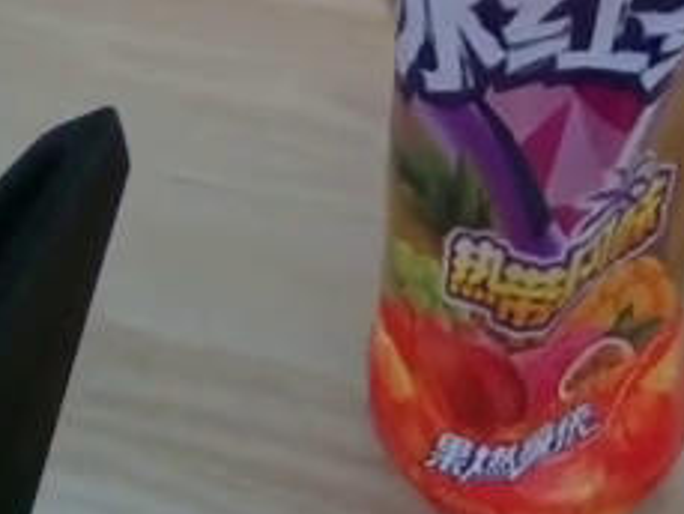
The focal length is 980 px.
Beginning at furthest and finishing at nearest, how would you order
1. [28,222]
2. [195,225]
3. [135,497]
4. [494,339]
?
[195,225] → [135,497] → [494,339] → [28,222]

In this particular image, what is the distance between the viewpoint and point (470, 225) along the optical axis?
127mm

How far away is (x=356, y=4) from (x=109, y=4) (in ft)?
0.273

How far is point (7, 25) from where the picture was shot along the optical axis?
12.82 inches

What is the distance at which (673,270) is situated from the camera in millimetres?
142

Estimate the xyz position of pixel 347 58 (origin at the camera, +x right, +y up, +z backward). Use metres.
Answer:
(0.003, 0.061, -0.298)

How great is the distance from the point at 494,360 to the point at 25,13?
0.245m

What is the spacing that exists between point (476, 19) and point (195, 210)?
0.167 meters

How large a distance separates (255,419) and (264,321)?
0.026 m

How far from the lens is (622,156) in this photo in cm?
11.3

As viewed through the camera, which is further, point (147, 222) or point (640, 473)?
point (147, 222)

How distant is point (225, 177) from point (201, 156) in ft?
0.039

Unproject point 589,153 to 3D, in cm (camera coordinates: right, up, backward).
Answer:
(2.9, 1.2, -11.1)

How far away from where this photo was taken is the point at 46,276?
0.320 ft

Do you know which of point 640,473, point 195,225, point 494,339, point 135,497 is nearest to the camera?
point 494,339

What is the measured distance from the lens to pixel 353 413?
0.209 meters

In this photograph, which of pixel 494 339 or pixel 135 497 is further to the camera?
pixel 135 497

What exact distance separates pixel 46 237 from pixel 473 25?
0.155 feet

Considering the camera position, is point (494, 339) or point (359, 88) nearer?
point (494, 339)

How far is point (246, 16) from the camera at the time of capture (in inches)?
12.60

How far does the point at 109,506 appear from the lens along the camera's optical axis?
199 mm

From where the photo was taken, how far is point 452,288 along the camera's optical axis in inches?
5.48

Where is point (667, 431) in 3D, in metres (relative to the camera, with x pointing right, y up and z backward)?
(0.056, -0.030, -0.166)
